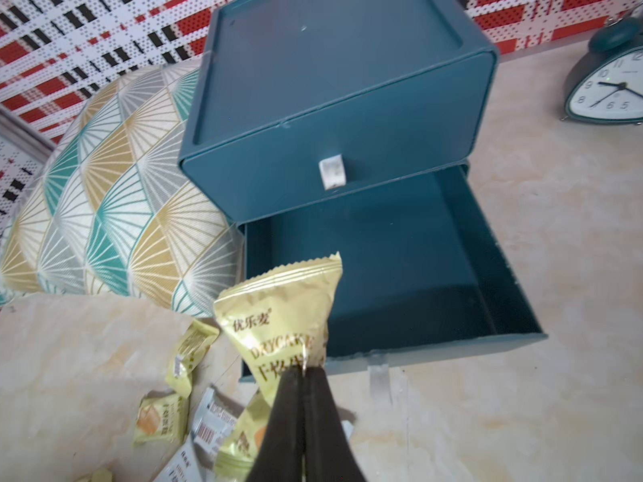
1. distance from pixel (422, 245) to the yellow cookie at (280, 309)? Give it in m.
0.191
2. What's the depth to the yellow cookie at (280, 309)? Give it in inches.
4.0
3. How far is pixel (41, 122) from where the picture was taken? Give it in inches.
22.7
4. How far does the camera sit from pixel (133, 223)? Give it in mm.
290
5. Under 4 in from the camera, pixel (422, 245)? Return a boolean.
False
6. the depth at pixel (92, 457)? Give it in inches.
12.6
